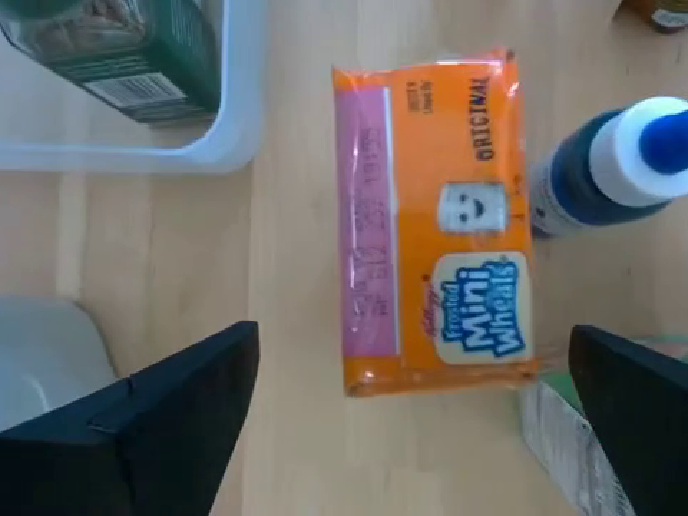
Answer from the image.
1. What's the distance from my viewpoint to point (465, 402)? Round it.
0.21 m.
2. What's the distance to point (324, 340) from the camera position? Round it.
0.22 m.
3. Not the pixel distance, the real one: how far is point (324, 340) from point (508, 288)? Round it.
0.14 m.
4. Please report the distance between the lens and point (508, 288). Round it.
0.09 m.
